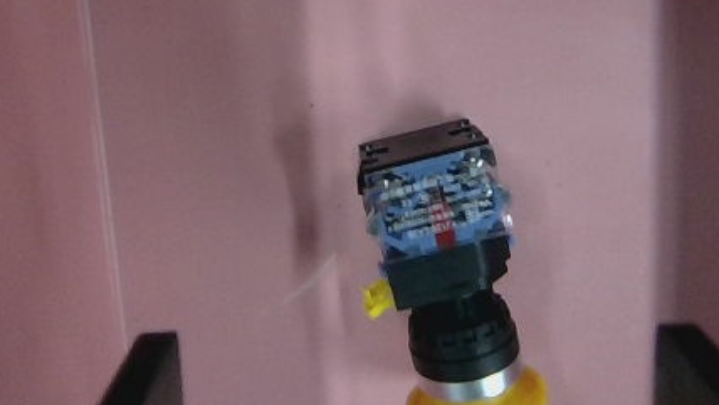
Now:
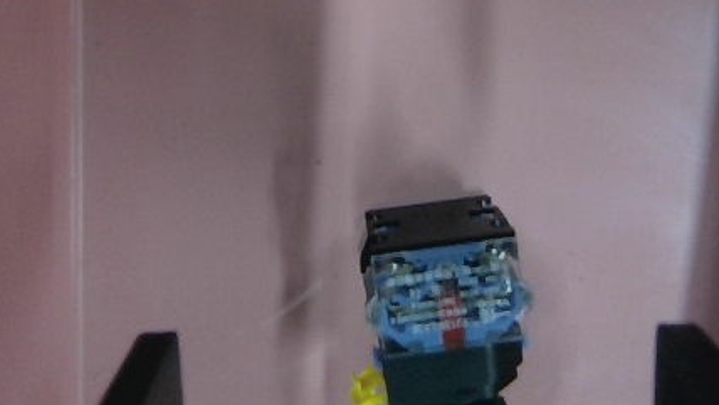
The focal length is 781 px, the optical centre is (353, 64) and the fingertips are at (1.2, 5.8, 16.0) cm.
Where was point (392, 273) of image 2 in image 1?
[385, 188]
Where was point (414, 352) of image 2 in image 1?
[412, 255]
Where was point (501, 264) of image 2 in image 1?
[480, 170]
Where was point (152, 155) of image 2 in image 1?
[164, 124]
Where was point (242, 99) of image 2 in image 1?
[239, 64]
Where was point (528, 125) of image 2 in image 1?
[495, 51]
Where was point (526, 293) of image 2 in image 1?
[505, 192]
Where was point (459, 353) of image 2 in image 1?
[452, 252]
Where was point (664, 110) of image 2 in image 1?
[616, 24]
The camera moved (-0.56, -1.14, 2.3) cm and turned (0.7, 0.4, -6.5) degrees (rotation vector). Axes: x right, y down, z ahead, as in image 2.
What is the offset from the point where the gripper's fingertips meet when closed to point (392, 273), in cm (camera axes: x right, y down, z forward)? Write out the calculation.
Same point in image 1: (385, 188)
Lens distortion: small
Corrected for the turn = (385, 188) rotated by (-0.7, -0.4, 6.5) degrees = (365, 200)
Shift in y = 200 - 273 = -73 px
Pixels from centre = 200 - 64 = 136 px
Depth = (focal length * move down - pixels from centre * move ahead) / shift = (781 * (-1.14) - 136 * 2.3) / (-73) = (-890.34 - 312.8) / (-73) = -1203.14 / (-73) = 16.5 cm
Right of the camera = (x - centre x) * depth / focal length = (392 - 353) * 16.5 / 781 = 0.8 cm
Down from the camera = (y - centre y) * depth / focal length = (273 - 64) * 16.5 / 781 = 4.4 cm
Offset = (right, down, depth) - fingertips = (0.8, 4.4, 16.5) - (1.2, 5.8, 16.0) = (-0.4, -1.4, 0.5) cm
Would closing now pinch that exact spot? maybe
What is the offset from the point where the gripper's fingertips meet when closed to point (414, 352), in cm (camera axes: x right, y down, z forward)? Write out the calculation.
Same point in image 1: (412, 255)
Lens distortion: small
Corrected for the turn = (412, 255) rotated by (-0.7, -0.4, 6.5) degrees = (384, 270)
Shift in y = 270 - 352 = -82 px
Pixels from centre = 270 - 64 = 206 px
Depth = (focal length * move down - pixels from centre * move ahead) / shift = (781 * (-1.14) - 206 * 2.3) / (-82) = (-890.34 - 473.8) / (-82) = -1364.14 / (-82) = 16.6 cm
Right of the camera = (x - centre x) * depth / focal length = (414 - 353) * 16.6 / 781 = 1.3 cm
Down from the camera = (y - centre y) * depth / focal length = (352 - 64) * 16.6 / 781 = 6.1 cm
Offset = (right, down, depth) - fingertips = (1.3, 6.1, 16.6) - (1.2, 5.8, 16.0) = (0.1, 0.3, 0.6) cm
Would closing now pinch that exact spot? maybe
